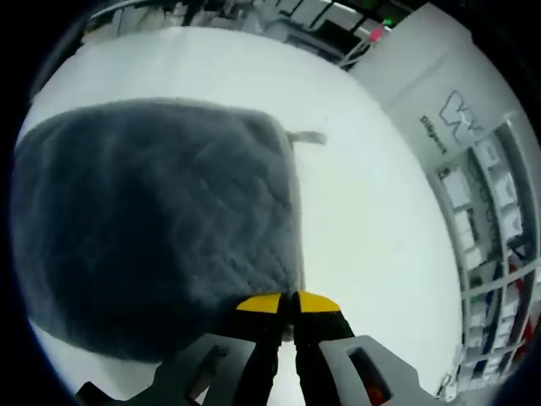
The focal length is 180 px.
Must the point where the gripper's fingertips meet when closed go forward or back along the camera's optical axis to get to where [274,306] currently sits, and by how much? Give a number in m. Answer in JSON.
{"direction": "back", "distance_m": 0.045}

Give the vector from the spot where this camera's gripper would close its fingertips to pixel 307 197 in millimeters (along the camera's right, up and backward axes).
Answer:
(13, 68, -46)

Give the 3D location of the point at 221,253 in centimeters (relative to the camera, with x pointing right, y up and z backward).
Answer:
(-3.6, -2.5, -10.0)

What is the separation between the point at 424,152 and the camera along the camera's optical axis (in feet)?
5.346

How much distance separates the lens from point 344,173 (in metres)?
0.224

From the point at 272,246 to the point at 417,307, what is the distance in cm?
29.8

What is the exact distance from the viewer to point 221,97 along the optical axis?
0.174 meters

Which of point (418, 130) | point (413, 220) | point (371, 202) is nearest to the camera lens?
point (371, 202)

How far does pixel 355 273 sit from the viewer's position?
0.549 ft

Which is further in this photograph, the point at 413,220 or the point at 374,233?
the point at 413,220

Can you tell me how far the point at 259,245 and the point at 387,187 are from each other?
10.81 inches

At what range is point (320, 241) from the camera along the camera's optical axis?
161 millimetres

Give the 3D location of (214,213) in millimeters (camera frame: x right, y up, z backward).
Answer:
(-42, -2, -104)

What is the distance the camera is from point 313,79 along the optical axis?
1.138ft

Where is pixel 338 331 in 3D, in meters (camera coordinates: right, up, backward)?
(0.025, -0.053, -0.063)

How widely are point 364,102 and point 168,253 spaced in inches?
26.86

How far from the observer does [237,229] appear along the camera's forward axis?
0.355ft

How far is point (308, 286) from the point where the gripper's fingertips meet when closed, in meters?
0.015

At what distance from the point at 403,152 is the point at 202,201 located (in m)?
0.628

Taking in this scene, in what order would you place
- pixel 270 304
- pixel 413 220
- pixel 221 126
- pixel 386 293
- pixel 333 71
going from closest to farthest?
pixel 270 304 → pixel 221 126 → pixel 386 293 → pixel 413 220 → pixel 333 71

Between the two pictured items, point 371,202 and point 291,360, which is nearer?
point 291,360

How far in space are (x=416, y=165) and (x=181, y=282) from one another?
760 millimetres

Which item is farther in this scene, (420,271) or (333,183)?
(420,271)

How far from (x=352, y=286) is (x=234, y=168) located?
0.503 ft

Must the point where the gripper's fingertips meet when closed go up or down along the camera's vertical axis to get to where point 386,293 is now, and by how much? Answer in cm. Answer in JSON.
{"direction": "down", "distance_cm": 4.9}

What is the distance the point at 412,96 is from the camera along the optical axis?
1422 mm

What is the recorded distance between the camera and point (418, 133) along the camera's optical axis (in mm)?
1610
